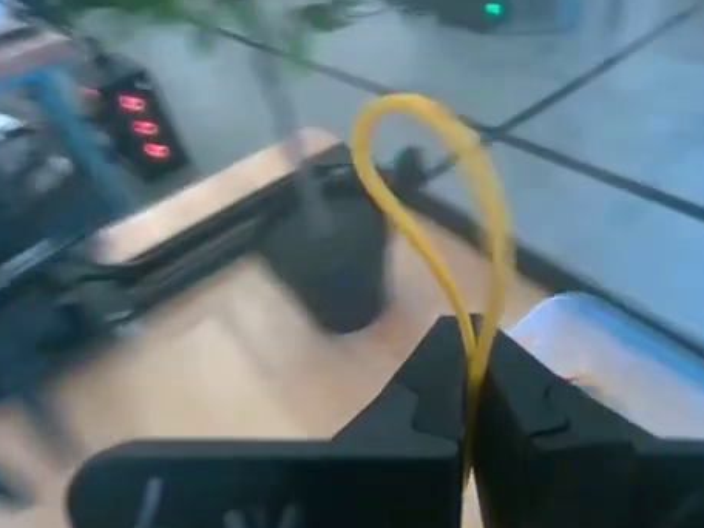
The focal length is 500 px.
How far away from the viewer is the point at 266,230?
43.0 centimetres

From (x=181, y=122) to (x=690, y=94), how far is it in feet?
7.831

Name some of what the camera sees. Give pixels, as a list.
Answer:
- yellow rubber band (437, 209)

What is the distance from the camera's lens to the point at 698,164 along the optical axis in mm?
1836

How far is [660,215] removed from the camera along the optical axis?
173.8 cm

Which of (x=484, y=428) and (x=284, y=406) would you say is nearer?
(x=484, y=428)

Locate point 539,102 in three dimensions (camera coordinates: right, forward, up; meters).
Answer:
(0.930, 2.393, 0.799)

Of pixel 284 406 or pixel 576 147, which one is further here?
pixel 576 147

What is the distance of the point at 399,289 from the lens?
0.479 meters

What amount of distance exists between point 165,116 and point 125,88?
179 mm

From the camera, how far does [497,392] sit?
0.237 ft

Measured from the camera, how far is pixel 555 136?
218.6cm

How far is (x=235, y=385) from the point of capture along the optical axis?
17.21 inches

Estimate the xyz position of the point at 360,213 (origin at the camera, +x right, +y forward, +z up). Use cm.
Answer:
(0.8, 42.1, 4.2)

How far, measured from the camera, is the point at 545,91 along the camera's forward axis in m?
2.396

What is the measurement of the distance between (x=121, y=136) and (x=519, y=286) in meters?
2.071

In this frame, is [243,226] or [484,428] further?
[243,226]

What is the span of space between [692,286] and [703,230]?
0.940 feet
